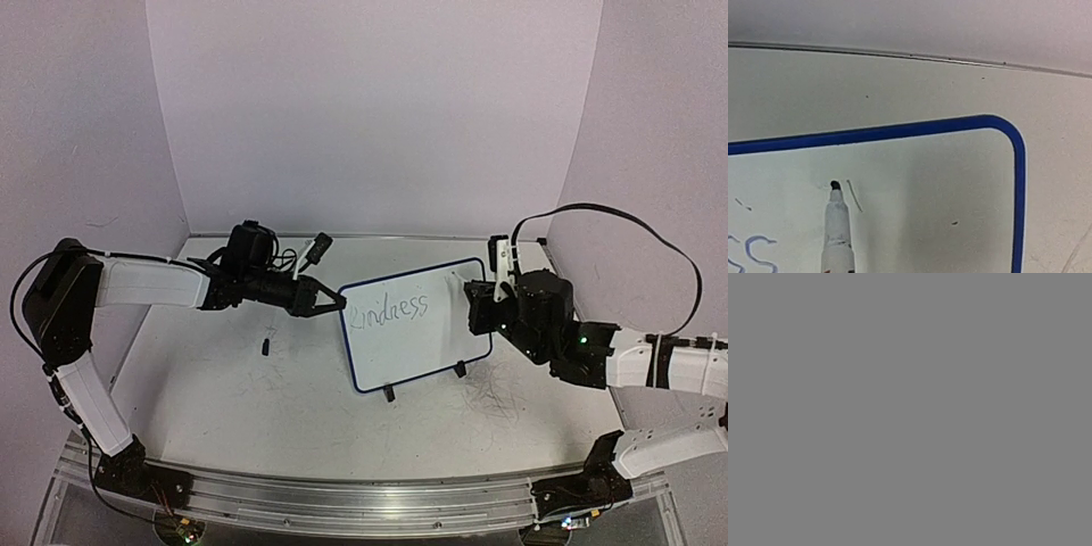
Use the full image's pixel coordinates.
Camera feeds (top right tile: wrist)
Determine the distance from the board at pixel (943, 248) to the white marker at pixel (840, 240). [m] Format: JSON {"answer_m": 0.097}
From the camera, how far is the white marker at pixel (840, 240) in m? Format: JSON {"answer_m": 0.116}
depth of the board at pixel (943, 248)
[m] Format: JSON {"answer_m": 0.200}
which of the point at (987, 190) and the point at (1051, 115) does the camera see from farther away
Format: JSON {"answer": "point at (1051, 115)"}
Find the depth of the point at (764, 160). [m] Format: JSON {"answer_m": 0.178}
